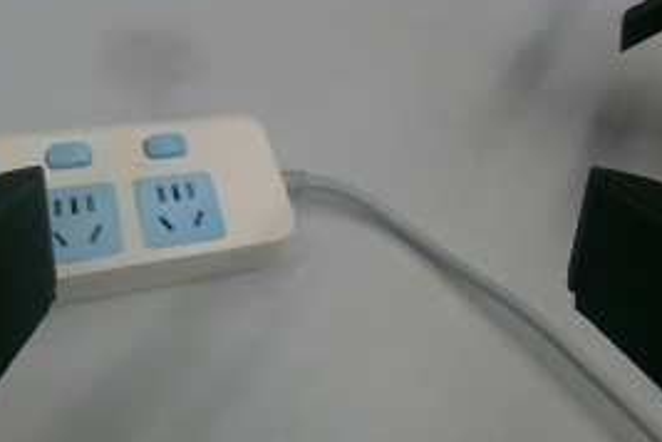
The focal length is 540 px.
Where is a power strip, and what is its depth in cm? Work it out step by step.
Location: (169, 212)
Endpoints: (68, 132), (83, 298)
Size in pixels = √((83 − 68)² + (298 − 132)²) = 167 px
True size ≈ 7.2 cm
Depth = focal length × true size ÷ size in pixels = 540 × 7.2 ÷ 167 = 23.3 cm
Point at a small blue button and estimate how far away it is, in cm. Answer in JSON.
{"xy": [68, 155], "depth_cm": 23.0}
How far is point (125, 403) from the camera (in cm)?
20.5
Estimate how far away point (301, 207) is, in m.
0.276
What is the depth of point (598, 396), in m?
0.247
